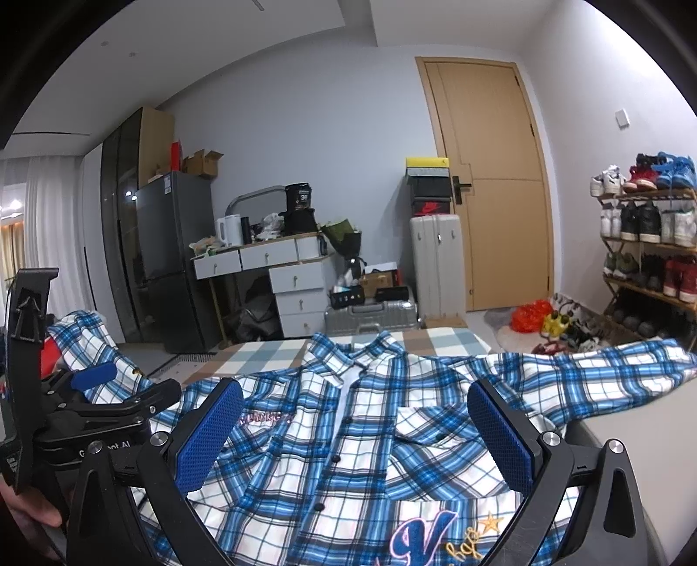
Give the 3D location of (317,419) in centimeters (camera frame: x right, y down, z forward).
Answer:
(-5.0, 16.0, 33.2)

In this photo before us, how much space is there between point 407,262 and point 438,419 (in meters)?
1.63

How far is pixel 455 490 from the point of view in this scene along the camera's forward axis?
0.632ft

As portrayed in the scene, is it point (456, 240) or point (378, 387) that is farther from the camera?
point (456, 240)

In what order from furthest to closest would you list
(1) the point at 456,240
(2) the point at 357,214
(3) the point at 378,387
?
1. (2) the point at 357,214
2. (1) the point at 456,240
3. (3) the point at 378,387

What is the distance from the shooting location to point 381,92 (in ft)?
5.03

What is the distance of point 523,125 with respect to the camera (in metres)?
1.45

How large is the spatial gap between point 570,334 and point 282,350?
141.5 centimetres

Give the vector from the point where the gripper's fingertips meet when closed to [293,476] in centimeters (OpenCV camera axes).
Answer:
(-6.5, 15.0, 10.4)

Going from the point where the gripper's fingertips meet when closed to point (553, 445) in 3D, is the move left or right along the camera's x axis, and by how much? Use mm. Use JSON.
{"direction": "right", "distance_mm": 61}

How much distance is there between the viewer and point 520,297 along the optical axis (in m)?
1.83

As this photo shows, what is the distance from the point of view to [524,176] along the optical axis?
1.57 m

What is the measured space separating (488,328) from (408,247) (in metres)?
0.78

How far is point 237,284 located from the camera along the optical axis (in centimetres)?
195.8

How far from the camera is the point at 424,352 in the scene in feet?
1.63

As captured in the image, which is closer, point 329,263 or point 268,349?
point 268,349

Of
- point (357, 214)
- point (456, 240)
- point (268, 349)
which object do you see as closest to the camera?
point (268, 349)

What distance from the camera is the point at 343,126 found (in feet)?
5.38

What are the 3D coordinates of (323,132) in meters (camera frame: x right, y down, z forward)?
(-0.231, -1.204, 1.667)

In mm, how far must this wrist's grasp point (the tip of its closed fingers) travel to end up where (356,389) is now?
268

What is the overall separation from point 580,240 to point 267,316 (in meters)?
2.21

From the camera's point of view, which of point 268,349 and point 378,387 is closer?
point 378,387

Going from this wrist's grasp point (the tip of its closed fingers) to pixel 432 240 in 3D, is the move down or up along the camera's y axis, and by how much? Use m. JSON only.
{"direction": "up", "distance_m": 0.340}

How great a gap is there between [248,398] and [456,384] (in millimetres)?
319

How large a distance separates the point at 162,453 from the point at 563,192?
2.26 meters

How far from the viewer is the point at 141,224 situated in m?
1.50

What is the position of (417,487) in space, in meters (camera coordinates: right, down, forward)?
(0.060, 0.180, 0.206)
